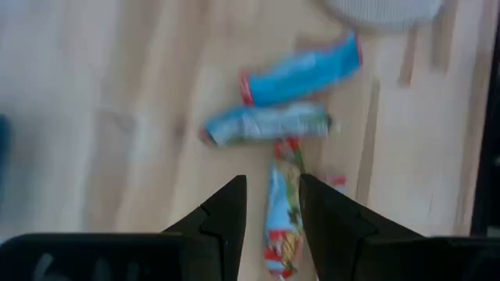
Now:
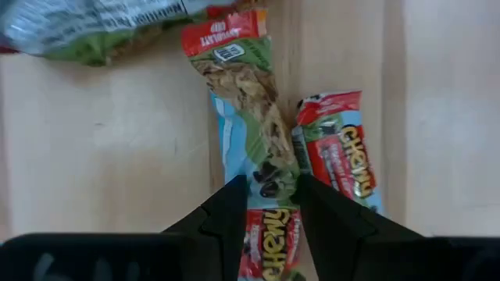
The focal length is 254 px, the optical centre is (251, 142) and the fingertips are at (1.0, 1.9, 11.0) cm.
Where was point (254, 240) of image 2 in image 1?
[278, 245]
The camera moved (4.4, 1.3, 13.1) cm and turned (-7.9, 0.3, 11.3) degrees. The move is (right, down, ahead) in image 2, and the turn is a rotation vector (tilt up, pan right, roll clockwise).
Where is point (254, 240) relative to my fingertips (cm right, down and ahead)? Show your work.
Match in image 1: (278, 245)
Lens distortion: small
With the camera's turn undone = (278, 245) rotated by (7.9, -0.3, -11.3) degrees = (291, 200)
Shift in y = 200 - 240 = -40 px
Pixels from centre = 200 - 142 = 58 px
Depth = (focal length * move down - pixels from centre * move ahead) / shift = (254 * 1.3 - 58 * 13.1) / (-40) = (330.2 - 759.8) / (-40) = -429.6 / (-40) = 10.7 cm
Right of the camera = (x - centre x) * depth / focal length = (254 - 251) * 10.7 / 254 = 0.1 cm
Down from the camera = (y - centre y) * depth / focal length = (240 - 142) * 10.7 / 254 = 4.1 cm
From the fingertips = (right, down, depth) - fingertips = (0.1, 4.1, 10.7) - (1.0, 1.9, 11.0) = (-0.9, 2.2, -0.3) cm
Between the fingers? no
